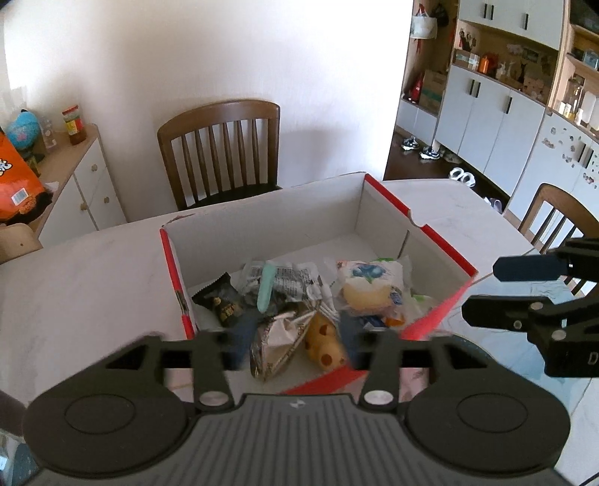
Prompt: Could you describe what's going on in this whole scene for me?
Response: A black gripper is held in front of an open box of packaged items on a pale, marble-look table. Wooden chairs stand around the table, and white cabinets, shelves and some shoes are visible in the room behind it.

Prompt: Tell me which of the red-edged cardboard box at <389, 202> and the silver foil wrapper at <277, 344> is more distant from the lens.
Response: The red-edged cardboard box

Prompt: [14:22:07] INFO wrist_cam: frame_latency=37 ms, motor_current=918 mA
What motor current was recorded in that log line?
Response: The recorded motor current was 918 mA.

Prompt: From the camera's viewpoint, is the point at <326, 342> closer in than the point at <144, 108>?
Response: Yes

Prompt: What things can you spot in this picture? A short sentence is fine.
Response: I can see a black gripper, an open box with wrapped items in it, a table, wooden chairs, white cabinets, shoes and an orange bag.

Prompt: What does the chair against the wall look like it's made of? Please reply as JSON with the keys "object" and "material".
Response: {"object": "chair against the wall", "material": "wood"}

